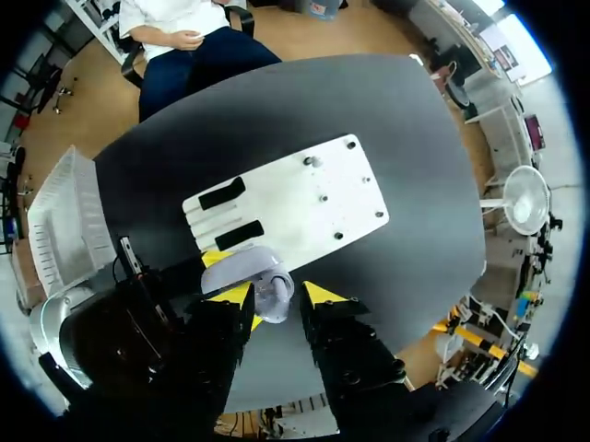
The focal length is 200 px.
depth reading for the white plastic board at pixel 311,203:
285 mm.
